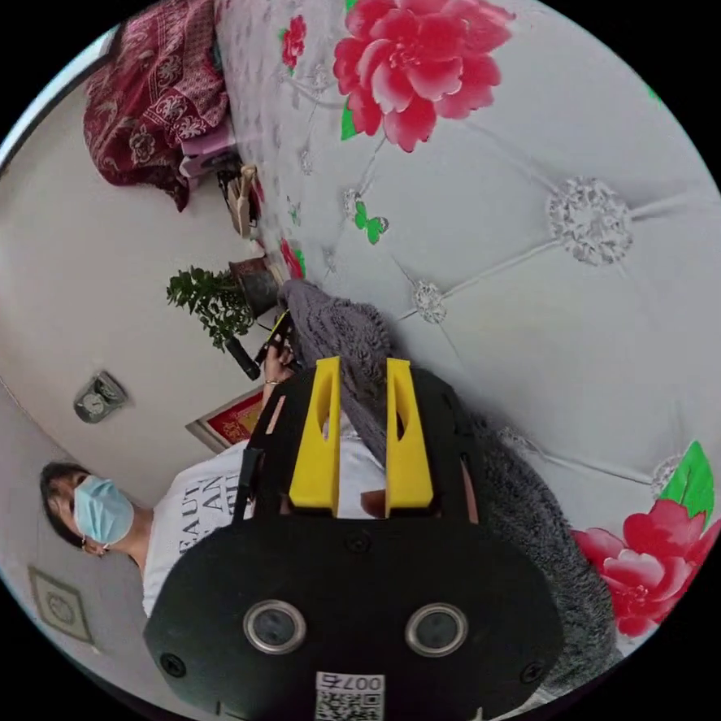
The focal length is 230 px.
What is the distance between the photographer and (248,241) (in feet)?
3.37

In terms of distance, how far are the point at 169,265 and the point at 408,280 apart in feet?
4.30

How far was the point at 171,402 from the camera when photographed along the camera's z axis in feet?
4.05

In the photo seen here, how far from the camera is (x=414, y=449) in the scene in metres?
0.07

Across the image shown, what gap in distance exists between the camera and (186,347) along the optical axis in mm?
1133

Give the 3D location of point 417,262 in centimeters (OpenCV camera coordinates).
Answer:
(3.9, -6.7, 14.5)

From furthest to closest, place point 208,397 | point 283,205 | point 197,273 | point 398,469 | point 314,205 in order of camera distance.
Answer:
point 208,397 → point 197,273 → point 283,205 → point 314,205 → point 398,469

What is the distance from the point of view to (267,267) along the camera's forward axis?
2.803ft

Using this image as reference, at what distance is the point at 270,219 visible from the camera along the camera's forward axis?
20.40 inches

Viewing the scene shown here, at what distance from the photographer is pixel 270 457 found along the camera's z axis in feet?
0.23

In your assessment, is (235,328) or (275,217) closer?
(275,217)

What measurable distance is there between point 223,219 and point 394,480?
131.4 centimetres

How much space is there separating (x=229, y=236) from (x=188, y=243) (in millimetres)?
218

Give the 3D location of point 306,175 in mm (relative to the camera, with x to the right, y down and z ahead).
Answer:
(-62, -223, 219)

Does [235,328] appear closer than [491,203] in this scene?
No

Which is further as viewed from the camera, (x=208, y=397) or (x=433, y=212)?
(x=208, y=397)

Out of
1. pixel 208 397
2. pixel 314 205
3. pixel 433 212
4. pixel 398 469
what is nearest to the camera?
pixel 398 469

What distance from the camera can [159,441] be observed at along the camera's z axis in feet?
4.26

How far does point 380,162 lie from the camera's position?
0.12m

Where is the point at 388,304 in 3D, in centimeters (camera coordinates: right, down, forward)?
(2.6, -5.2, 20.6)

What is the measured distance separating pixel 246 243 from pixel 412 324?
1211 mm

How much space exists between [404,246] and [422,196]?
41mm

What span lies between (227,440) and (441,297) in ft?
7.05
